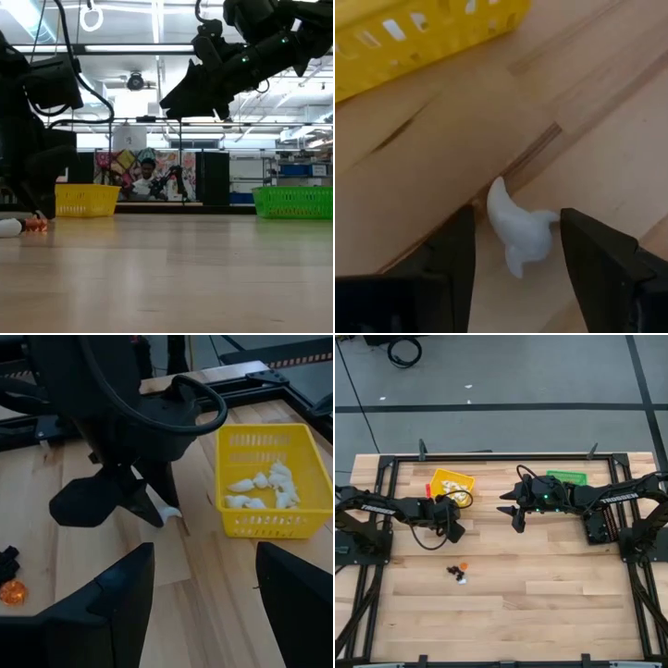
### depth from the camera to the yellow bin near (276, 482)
36.1 cm

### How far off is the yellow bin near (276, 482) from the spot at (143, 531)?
17.0 cm

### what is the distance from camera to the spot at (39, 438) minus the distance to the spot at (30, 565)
14.2 cm

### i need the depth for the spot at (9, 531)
36.2 cm

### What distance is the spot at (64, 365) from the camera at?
17.4 cm

